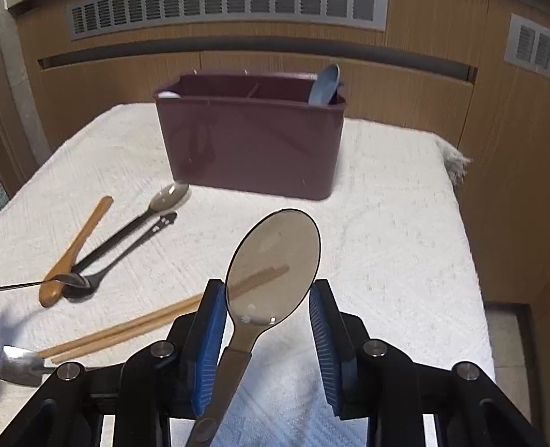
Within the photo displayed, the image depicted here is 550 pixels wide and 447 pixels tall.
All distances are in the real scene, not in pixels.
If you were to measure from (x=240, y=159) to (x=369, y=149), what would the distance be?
18.9 centimetres

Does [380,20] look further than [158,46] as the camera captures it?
No

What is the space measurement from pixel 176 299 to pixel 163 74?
433 mm

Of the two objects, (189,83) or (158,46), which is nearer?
(189,83)

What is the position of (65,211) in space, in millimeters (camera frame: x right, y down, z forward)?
(-240, -11, 309)

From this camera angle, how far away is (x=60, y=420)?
1.90 inches

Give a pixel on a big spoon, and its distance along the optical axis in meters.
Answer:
(275, 263), 0.120 meters

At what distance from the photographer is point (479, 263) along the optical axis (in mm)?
602

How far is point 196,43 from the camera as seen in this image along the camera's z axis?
0.455m

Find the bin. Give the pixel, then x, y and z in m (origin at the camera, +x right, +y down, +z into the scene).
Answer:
(252, 144), at (-0.021, -0.073, 0.292)

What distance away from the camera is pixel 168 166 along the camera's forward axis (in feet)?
1.217

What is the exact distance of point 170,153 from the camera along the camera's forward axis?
0.319 meters

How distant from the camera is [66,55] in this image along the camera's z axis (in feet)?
1.654

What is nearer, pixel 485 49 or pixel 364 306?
pixel 364 306

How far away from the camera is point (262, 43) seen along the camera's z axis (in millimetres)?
434

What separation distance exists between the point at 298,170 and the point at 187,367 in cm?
24.7

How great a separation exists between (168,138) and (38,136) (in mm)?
625

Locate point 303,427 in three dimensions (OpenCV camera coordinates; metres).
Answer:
(0.018, 0.125, 0.166)

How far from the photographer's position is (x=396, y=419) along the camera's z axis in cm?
5.4
